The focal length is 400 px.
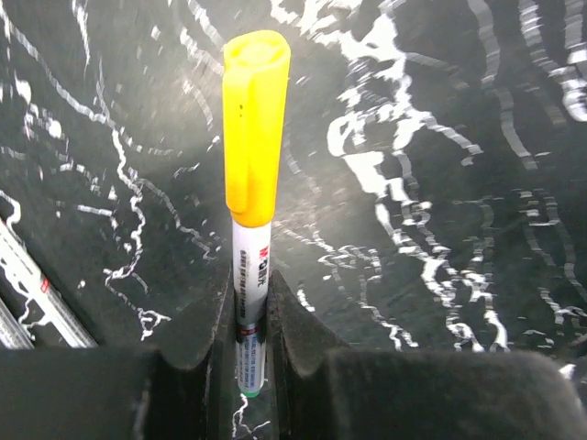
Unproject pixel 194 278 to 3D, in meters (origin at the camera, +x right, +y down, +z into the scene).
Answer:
(-0.055, 0.032, 0.217)

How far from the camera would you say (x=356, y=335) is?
247 millimetres

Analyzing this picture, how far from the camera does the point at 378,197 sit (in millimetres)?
232

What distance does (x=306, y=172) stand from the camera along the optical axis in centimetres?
22.0

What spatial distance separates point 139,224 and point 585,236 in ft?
0.908

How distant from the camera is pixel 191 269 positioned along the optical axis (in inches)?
8.48

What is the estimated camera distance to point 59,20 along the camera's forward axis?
17.7cm

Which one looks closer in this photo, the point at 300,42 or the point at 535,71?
the point at 300,42

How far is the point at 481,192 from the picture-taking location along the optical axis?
247 mm

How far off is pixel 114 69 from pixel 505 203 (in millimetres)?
235

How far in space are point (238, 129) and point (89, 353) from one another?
0.185 feet

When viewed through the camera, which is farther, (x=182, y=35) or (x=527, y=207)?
(x=527, y=207)

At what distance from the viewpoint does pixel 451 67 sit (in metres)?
0.227

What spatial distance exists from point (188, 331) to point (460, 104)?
210 mm

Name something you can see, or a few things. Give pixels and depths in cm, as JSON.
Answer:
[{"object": "yellow-capped pen", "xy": [252, 206], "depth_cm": 9.3}]

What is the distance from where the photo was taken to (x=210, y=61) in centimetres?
19.7

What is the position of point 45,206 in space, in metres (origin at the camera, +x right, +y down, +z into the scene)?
(-0.127, -0.007, 0.191)

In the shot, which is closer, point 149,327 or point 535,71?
point 149,327
